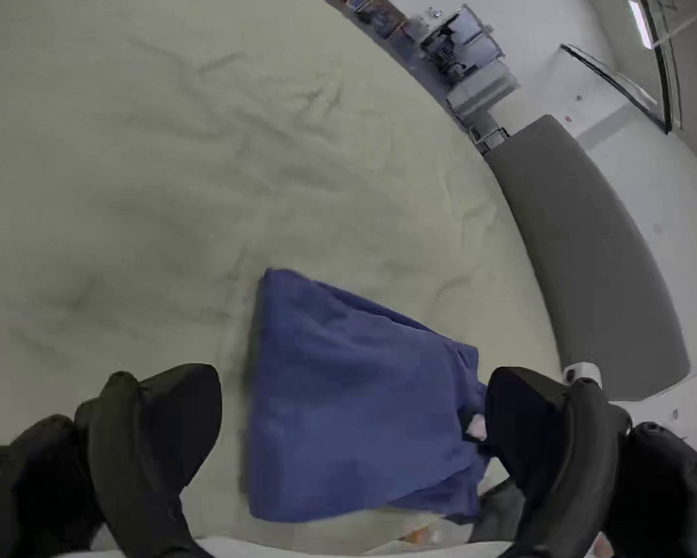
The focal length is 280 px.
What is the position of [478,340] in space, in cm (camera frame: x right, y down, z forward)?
(19.6, 9.8, 39.5)

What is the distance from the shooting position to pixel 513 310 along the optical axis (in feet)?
1.94

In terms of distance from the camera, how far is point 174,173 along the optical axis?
0.546 feet

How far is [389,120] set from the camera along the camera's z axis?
0.51 meters

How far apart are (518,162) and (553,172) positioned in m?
0.23

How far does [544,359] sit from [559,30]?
8614 mm

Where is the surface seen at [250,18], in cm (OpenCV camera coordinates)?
(-17.5, -43.1, 31.3)

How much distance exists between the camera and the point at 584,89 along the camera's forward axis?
489.4cm

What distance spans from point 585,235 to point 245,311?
49.14 inches

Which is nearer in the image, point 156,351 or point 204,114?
point 156,351

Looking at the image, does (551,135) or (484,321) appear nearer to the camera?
(484,321)

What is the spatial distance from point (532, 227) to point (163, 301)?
135.1 cm

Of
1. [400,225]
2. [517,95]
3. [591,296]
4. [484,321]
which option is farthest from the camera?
[517,95]

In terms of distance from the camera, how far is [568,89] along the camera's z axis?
5.08 m

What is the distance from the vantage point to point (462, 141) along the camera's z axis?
1.07m

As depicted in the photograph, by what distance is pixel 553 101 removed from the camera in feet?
18.22

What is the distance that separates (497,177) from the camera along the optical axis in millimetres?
1318

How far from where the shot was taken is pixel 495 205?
940 mm

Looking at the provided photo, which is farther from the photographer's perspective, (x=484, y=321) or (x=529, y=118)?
(x=529, y=118)

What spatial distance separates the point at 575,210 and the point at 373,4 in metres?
6.23

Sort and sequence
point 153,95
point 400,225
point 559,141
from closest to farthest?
point 153,95 → point 400,225 → point 559,141

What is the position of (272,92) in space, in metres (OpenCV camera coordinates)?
(-0.095, -0.223, 0.280)

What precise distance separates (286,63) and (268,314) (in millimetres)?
377
